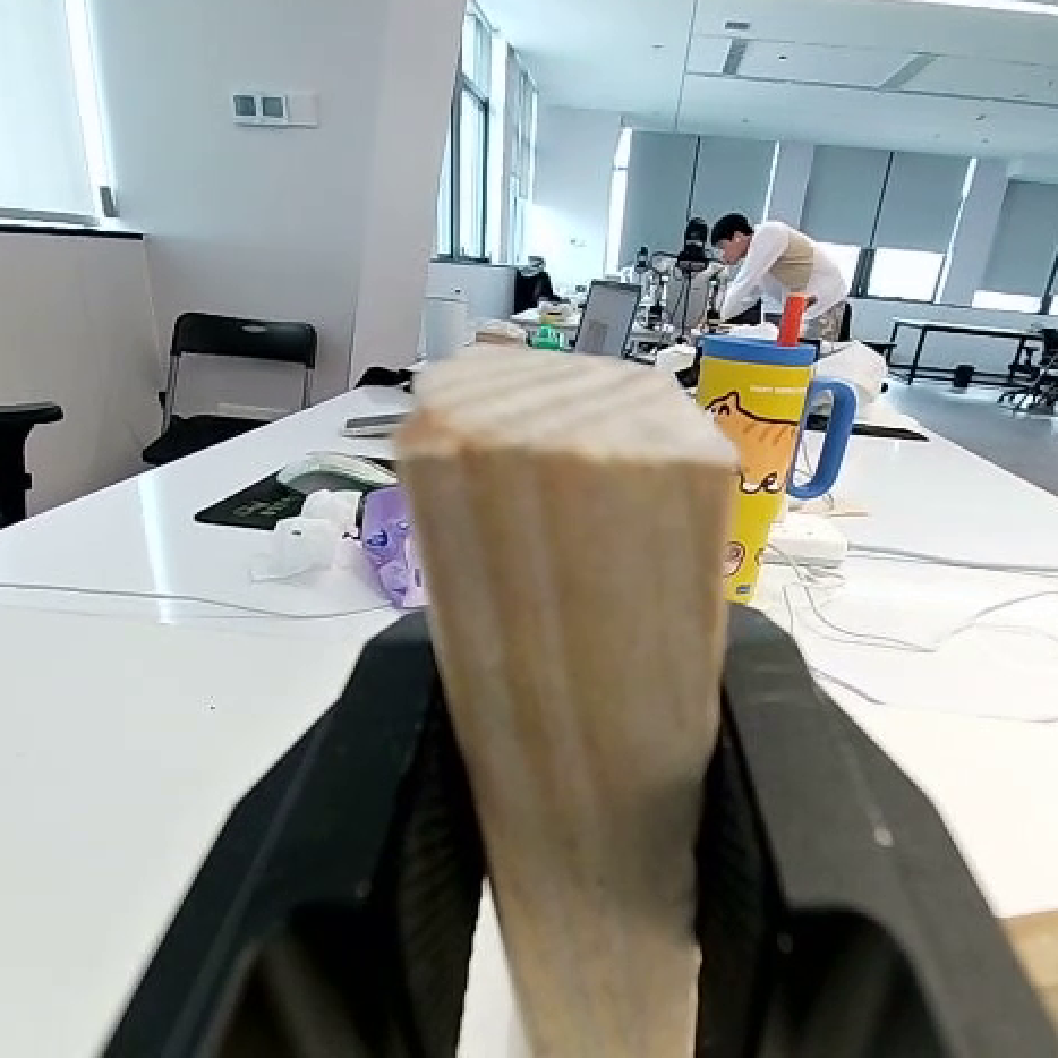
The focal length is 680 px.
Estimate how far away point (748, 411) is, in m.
0.503
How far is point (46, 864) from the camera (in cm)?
28.0
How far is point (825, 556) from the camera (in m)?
0.658
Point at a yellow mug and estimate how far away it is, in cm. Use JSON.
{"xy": [757, 388], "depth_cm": 49.6}
